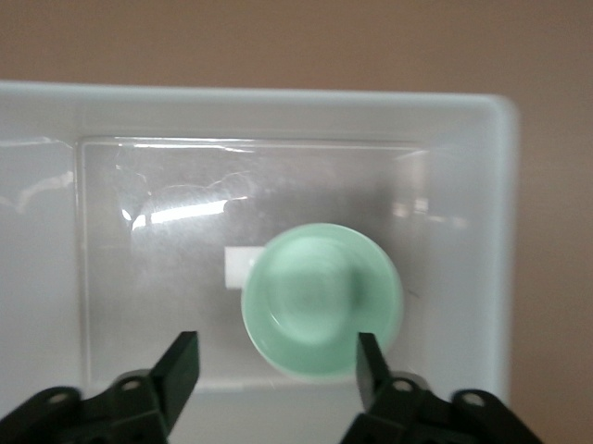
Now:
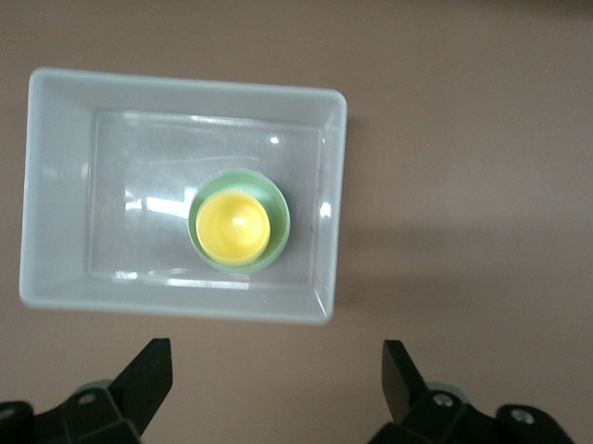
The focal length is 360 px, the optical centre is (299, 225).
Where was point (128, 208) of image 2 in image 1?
[140, 283]
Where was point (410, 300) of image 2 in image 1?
[549, 379]
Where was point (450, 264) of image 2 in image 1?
out of view
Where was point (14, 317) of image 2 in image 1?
out of view
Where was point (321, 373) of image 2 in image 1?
out of view
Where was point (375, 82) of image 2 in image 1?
[493, 74]
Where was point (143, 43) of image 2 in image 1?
[144, 28]
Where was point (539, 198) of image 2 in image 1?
out of view
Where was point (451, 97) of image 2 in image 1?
out of view
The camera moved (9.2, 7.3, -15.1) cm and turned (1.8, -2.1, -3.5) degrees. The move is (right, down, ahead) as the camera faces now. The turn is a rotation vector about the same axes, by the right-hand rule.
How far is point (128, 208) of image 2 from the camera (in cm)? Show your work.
Match in image 1: (140, 283)
Lens distortion: small
With the camera's turn undone = (140, 283) rotated by (-1.8, 2.1, 3.5) degrees = (151, 284)
Shift in y = 284 - 208 = 76 px
Pixels from centre = 284 - 225 = 59 px
Depth = (focal length × move down - pixels from centre × move ahead) / shift = (360 × 7.3 - 59 × (-15.1)) / 76 = (2628 - (-890.9)) / 76 = 3518.9 / 76 = 46.3 cm
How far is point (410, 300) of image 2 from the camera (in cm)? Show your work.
Match in image 1: (549, 379)
Lens distortion: small
With the camera's turn undone = (549, 379) rotated by (-1.8, 2.1, 3.5) degrees = (562, 413)
Shift in x = 562 - 410 = 152 px
Pixels from centre = 562 - 299 = 263 px
Depth = (focal length × move right - pixels from centre × move ahead) / shift = (360 × 9.2 - 263 × (-15.1)) / 152 = (3312 - (-3971.3)) / 152 = 7283.3 / 152 = 47.9 cm
